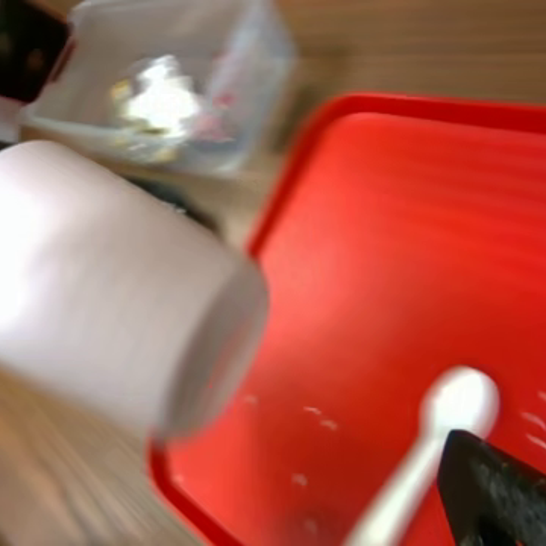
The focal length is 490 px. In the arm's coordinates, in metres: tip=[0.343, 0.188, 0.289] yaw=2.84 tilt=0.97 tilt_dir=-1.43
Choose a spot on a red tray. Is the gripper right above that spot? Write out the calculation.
Red tray: at (476, 237)
Spot straight below the gripper: (442, 479)
Offset right in the picture ~ 0.051 m
Offset up in the picture ~ 0.165 m
Picture right, in the arm's axes = (cos(yaw), sin(yaw)) = (cos(2.84), sin(2.84)) = (-0.955, 0.297)
Picture up, in the arm's axes = (-sin(yaw), cos(yaw)) = (-0.297, -0.955)
Move = offset right * picture right + offset up * picture up = 0.051 * (-0.955, 0.297) + 0.165 * (-0.297, -0.955) = (-0.098, -0.142) m
Target = tip + move = (0.343, 0.188) + (-0.098, -0.142) = (0.245, 0.046) m
Length of the move = sqrt((-0.098)**2 + (-0.142)**2) = 0.173 m
Lined up (within 0.02 m)? 0.173 >= 0.02, so no
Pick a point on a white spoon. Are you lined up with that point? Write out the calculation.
White spoon: at (460, 402)
Spot straight below the gripper: (442, 479)
Offset right in the picture ~ 0.020 m
Offset up in the picture ~ 0.047 m
Picture right, in the arm's axes = (cos(yaw), sin(yaw)) = (cos(2.84), sin(2.84)) = (-0.955, 0.297)
Picture up, in the arm's axes = (-sin(yaw), cos(yaw)) = (-0.297, -0.955)
Move = offset right * picture right + offset up * picture up = 0.020 * (-0.955, 0.297) + 0.047 * (-0.297, -0.955) = (-0.033, -0.039) m
Target = tip + move = (0.343, 0.188) + (-0.033, -0.039) = (0.310, 0.149) m
Length of the move = sqrt((-0.033)**2 + (-0.039)**2) = 0.051 m
Lined up (within 0.02 m)? 0.051 >= 0.02, so no
